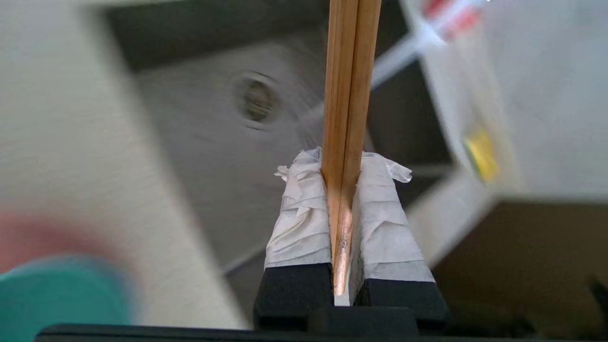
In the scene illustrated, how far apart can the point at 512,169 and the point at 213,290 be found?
0.653 m

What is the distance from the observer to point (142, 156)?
30.9cm

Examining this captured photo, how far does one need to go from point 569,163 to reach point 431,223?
11.70 inches

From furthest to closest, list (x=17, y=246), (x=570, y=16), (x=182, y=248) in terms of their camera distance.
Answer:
(x=570, y=16), (x=182, y=248), (x=17, y=246)

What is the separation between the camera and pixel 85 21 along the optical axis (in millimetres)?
294

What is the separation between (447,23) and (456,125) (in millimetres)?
190

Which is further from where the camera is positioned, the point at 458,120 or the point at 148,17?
the point at 458,120

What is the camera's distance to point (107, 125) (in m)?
0.295

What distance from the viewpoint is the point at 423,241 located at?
1.763 feet

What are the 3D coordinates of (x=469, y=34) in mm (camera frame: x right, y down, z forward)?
(319, -282, 612)

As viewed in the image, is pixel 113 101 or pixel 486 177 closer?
pixel 113 101

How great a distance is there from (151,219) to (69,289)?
0.281 ft

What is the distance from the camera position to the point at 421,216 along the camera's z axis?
0.534 meters

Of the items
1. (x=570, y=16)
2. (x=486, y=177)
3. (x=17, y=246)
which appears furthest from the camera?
(x=486, y=177)

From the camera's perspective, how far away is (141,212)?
30.4 cm

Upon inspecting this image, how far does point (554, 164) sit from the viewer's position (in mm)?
603

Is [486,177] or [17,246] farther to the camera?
[486,177]

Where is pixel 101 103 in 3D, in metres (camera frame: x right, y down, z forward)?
(-0.200, -0.070, 0.295)

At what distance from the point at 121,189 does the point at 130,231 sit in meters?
0.042

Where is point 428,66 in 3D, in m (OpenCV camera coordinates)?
(0.225, -0.206, 0.581)

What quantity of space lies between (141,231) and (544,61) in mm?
681

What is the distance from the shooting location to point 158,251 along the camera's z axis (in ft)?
1.014

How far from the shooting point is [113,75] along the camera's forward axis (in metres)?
0.303
